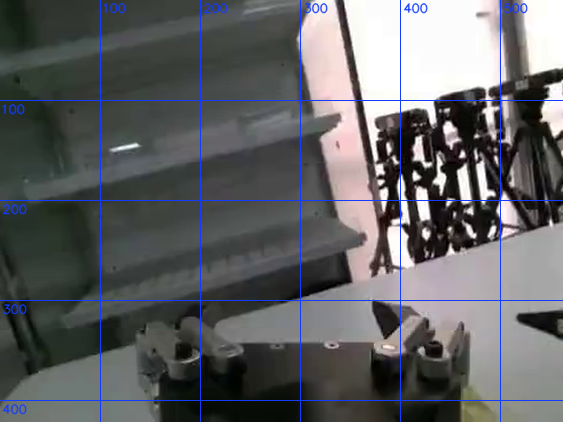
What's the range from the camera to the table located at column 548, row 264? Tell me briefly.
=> Roughly 55 centimetres from the viewpoint.
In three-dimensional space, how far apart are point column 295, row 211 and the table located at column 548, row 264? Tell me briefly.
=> The distance is about 97 centimetres.
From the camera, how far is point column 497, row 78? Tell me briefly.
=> Depth: 181 centimetres.
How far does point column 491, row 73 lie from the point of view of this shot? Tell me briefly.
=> The depth is 180 centimetres.
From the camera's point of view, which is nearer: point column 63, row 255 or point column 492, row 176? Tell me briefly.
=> That would be point column 63, row 255.
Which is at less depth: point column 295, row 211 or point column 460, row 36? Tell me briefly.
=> Point column 295, row 211, I think.
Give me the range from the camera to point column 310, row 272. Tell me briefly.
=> Its depth is about 145 centimetres.
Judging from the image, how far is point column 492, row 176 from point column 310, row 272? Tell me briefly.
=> Somewhere around 80 centimetres.
